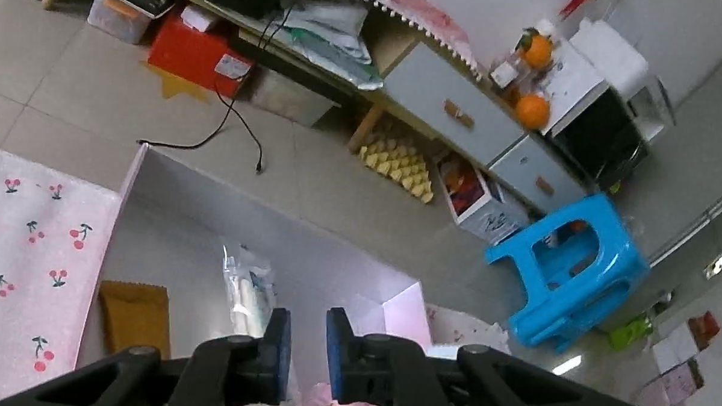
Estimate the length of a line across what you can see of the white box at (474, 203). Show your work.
Actual size ≈ 18.3 cm
Edges: (457, 224), (495, 181)
Size in pixels = sqrt((495 - 457)^2 + (224 - 181)^2) = 57 px
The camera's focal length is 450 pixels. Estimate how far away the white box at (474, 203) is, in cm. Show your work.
Distance = focal length * actual size / size in pixels = 450 * 18.3 / 57 = 144.5 cm
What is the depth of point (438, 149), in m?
1.52
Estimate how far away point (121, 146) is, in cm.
74.4
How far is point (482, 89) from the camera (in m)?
1.04
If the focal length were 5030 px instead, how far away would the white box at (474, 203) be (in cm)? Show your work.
Distance = focal length * actual size / size in pixels = 5030 * 18.3 / 57 = 1614.9 cm
